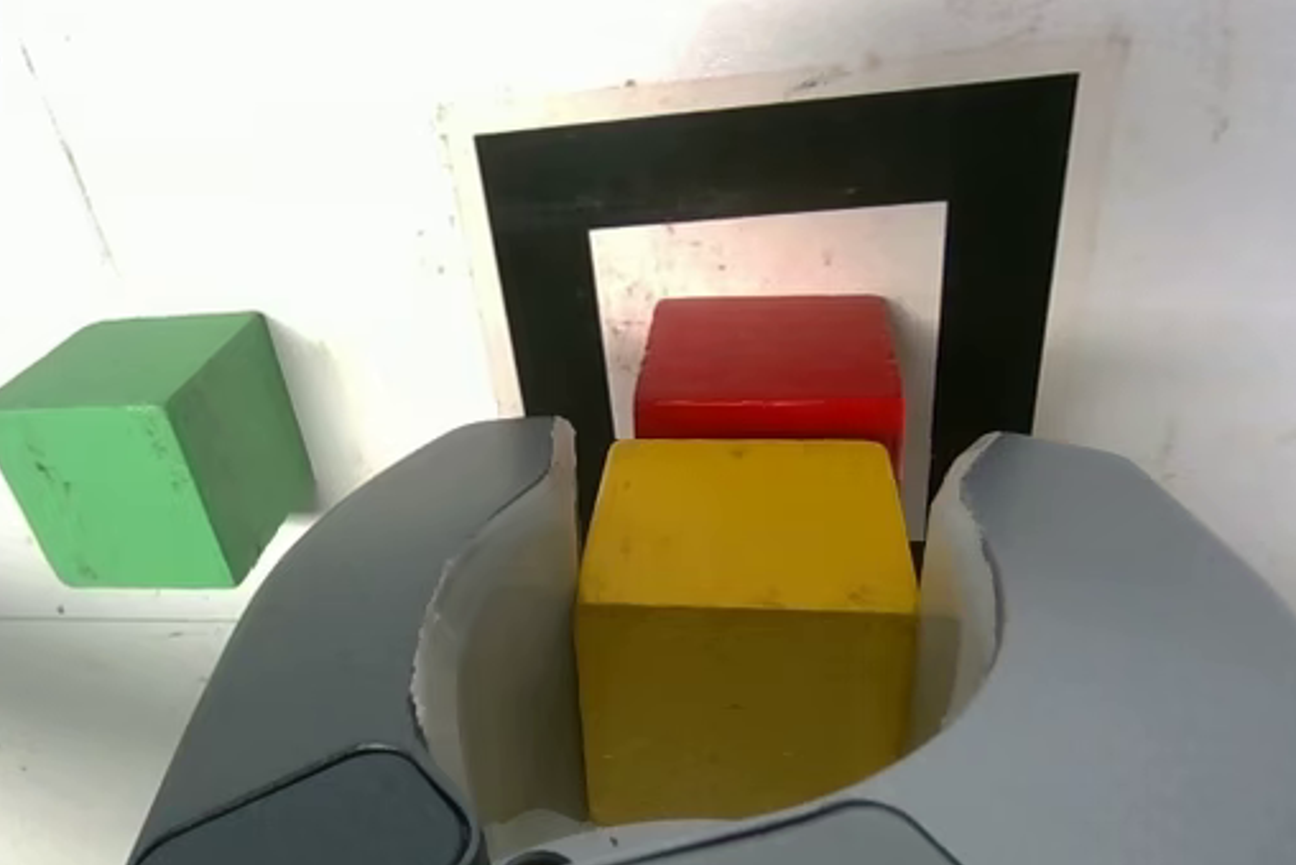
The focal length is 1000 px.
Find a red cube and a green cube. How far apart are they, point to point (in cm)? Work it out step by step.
Red cube: pixel (769, 366), depth ≈ 15.7 cm
Green cube: pixel (146, 445), depth ≈ 17.3 cm
Difference across the image ≈ 10.6 cm
Depth difference = 17.3 − 15.7 = 1.6 cm
Distance = √(difference across the image² + depth difference²) = √(10.6² + 1.6²) = 10.7 cm
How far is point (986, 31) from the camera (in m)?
0.151
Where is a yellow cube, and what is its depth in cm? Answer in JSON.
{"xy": [746, 608], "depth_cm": 11.4}
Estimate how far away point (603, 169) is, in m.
0.173
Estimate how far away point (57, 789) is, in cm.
30.9
